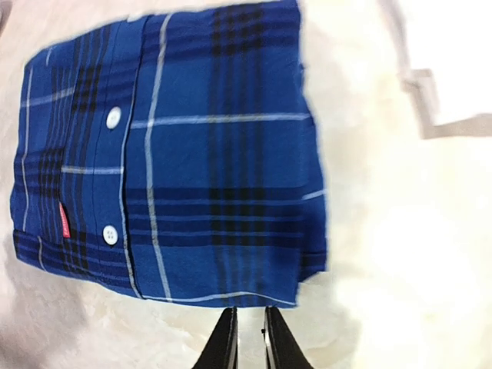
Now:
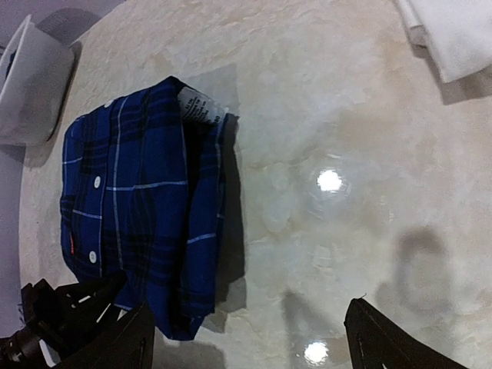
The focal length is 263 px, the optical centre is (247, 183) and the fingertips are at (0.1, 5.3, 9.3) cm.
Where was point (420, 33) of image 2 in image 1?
[419, 74]
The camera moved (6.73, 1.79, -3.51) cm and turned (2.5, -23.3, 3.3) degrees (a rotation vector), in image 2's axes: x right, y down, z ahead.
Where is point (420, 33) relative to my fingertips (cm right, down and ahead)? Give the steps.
In image 1: (419, 74)
Lens distortion: large, but it has little effect on this depth
Corrected for the turn = (419, 74) rotated by (-2.5, 23.3, -3.3) degrees = (623, 19)
Parallax in x = 623 - 420 = 203 px
Pixels from centre = 623 - 247 = 376 px
Depth = (focal length * move right - pixels from centre * move ahead) / parallax = (263 * 6.73 - 376 * (-3.51)) / 203 = (1769.99 - (-1319.76)) / 203 = 3089.75 / 203 = 15.2 cm
Right of the camera: about 13.6 cm
Down from the camera: about -11.8 cm
Offset = (right, down, depth) - fingertips = (13.6, -11.8, 15.2) - (0.1, 5.3, 9.3) = (13.5, -17.1, 5.9) cm
Would the fingertips close on that exact spot? no
